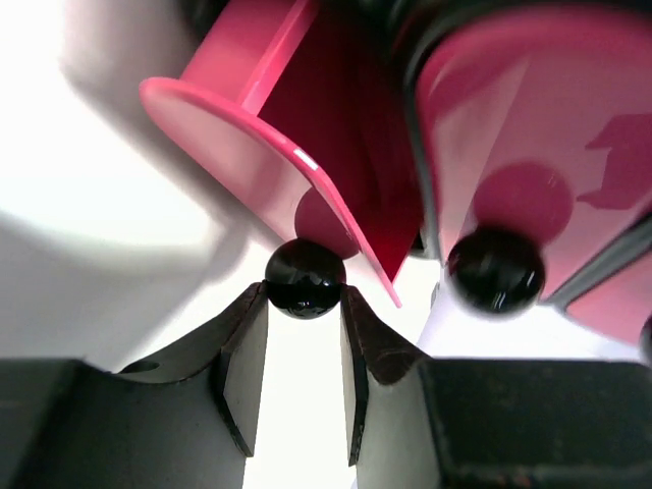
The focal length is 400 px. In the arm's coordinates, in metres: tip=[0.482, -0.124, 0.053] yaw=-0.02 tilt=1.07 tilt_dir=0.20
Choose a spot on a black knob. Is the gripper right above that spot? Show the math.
Black knob: pixel (304, 272)
Going straight down, the gripper lands at: (304, 293)
Offset right in the image ~ -0.001 m
Offset up in the image ~ 0.013 m
Image right, in the arm's axes = (cos(yaw), sin(yaw)) = (cos(-0.02), sin(-0.02)) = (1.000, -0.020)
Image up, in the arm's axes = (-sin(yaw), cos(yaw)) = (0.020, 1.000)
Move = offset right * image right + offset up * image up = -0.001 * (1.000, -0.020) + 0.013 * (0.020, 1.000) = (-0.001, 0.013) m
Target = tip + move = (0.482, -0.124) + (-0.001, 0.013) = (0.481, -0.111) m
Length of the move = sqrt((-0.001)**2 + 0.013**2) = 0.013 m
Lined up (within 0.02 m)? 0.013 < 0.02, so yes
